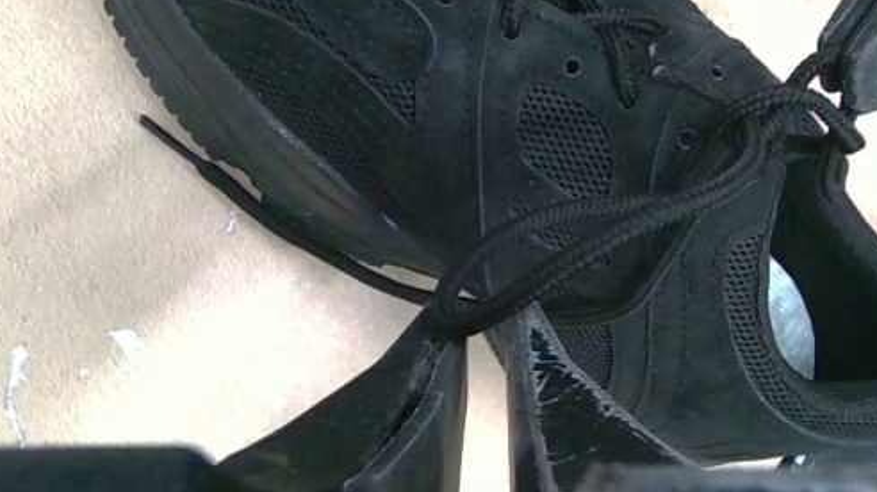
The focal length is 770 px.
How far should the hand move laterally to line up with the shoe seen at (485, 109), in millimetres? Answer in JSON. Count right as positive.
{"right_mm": -1}

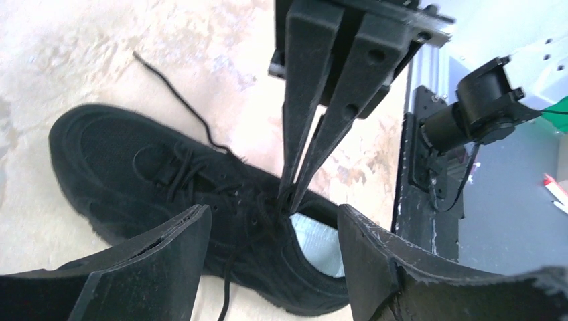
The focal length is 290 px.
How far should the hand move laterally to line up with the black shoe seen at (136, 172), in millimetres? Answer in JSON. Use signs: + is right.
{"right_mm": -95}

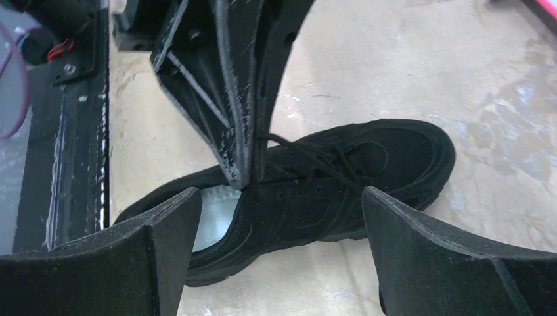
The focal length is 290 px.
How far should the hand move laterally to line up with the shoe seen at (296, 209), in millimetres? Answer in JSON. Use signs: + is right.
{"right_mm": 10}

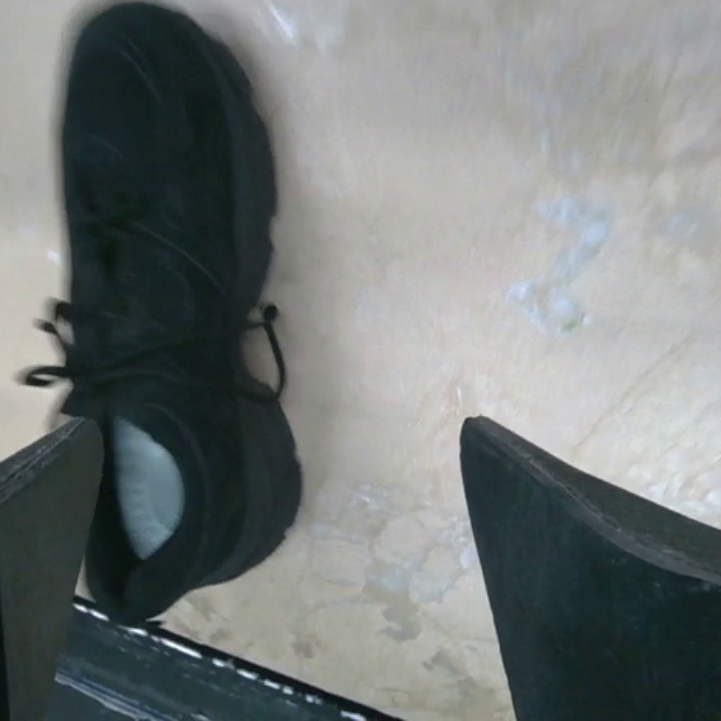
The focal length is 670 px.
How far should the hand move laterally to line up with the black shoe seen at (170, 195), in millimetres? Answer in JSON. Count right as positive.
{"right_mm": -46}

